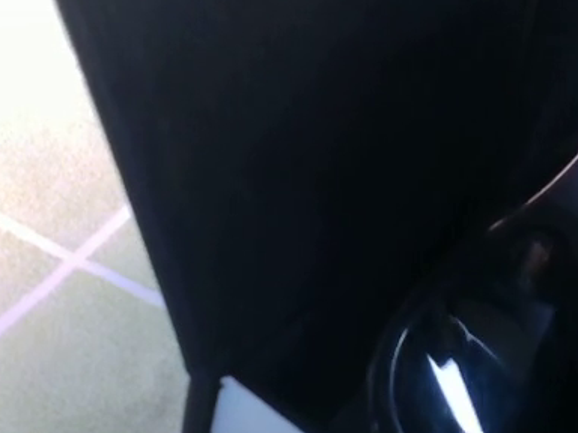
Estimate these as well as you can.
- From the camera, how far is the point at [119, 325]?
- ~17 centimetres
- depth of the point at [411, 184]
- ~15 centimetres
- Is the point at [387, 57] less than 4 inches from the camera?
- No
